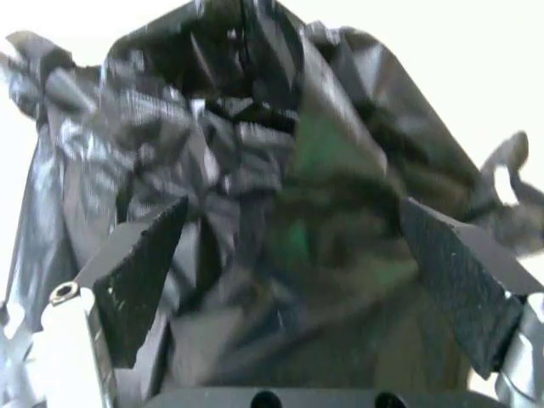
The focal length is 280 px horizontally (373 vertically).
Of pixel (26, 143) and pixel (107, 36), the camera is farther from pixel (107, 36).
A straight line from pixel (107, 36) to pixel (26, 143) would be 13.5 centimeters long.
